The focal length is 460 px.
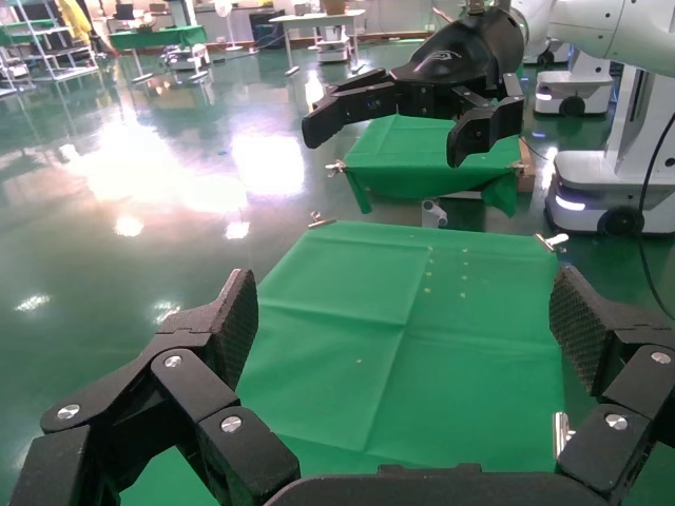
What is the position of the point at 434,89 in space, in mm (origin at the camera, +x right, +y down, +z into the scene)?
(69, -117, 325)

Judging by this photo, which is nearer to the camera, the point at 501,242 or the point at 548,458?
the point at 548,458

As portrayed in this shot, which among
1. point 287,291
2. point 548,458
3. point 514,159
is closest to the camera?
point 548,458

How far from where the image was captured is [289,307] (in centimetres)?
88.9

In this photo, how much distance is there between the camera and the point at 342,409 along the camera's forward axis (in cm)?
68.7

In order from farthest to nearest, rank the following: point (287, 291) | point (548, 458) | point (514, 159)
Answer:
point (514, 159), point (287, 291), point (548, 458)

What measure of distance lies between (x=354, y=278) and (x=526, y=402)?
16.56 inches

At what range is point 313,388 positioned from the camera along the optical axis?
0.72 m

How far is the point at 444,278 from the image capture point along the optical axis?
952 mm

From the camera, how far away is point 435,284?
939 mm

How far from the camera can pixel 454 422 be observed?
0.65 m

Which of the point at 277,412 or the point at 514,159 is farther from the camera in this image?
the point at 514,159

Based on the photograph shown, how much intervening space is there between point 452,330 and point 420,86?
57.6 centimetres

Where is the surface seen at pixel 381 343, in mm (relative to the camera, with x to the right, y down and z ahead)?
(78, 158, 800)

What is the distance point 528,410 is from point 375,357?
253 mm

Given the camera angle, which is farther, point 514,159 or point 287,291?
point 514,159

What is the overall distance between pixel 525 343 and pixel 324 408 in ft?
1.21

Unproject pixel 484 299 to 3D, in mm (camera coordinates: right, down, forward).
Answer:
(292, 93, 887)

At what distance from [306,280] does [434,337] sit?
0.983ft

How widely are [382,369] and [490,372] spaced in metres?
0.18

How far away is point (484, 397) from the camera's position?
2.252 feet

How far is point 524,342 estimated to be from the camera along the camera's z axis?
2.568 feet

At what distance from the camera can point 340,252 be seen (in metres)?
1.05
